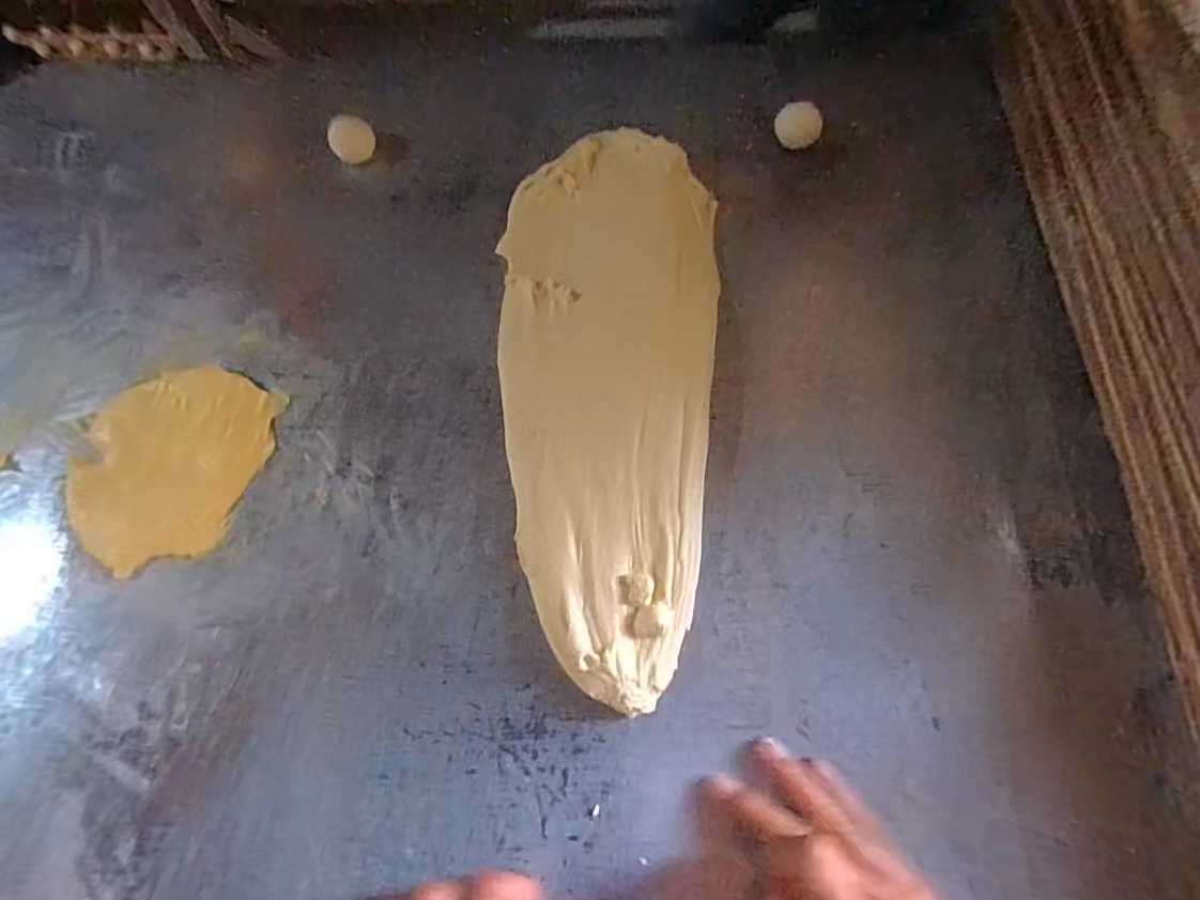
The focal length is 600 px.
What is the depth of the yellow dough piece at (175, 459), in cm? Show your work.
Edge pixels: (234, 371), (113, 576)
Actual size ~ 14.5 cm
Apparent size = sqrt((234 - 113)**2 + (576 - 371)**2) = 238 px
Distance from the camera = focal length * actual size / apparent size = 600 * 14.5 / 238 = 36.6 cm
